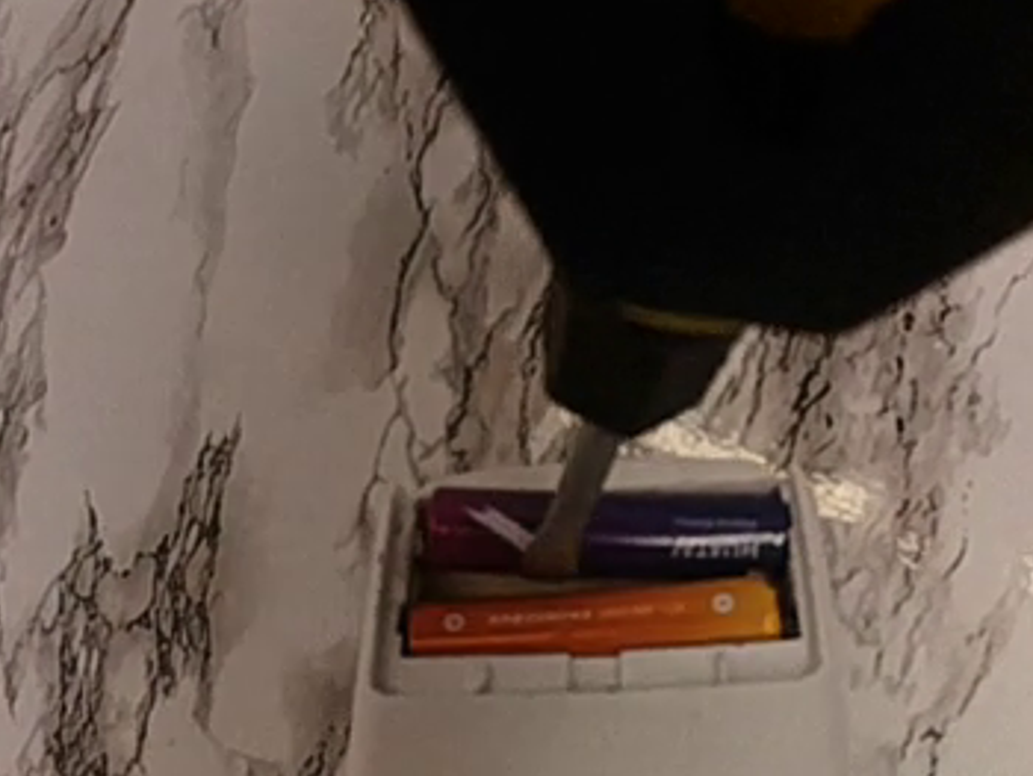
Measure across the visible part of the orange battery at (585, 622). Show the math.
True size ≈ 4.2 cm
Edge pixels: (407, 637), (778, 607)
Apparent size = √((778 - 407)² + (637 - 607)²) = 372 px
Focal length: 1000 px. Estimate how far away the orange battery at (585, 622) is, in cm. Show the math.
Distance = focal length · true size / apparent size = 1000 · 4.2 / 372 = 11.3 cm
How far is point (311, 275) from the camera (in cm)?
23.1
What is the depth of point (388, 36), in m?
0.24
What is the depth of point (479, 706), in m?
0.10
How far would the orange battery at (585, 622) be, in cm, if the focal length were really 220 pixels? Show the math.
Distance = focal length · true size / apparent size = 220 · 4.2 / 372 = 2.5 cm
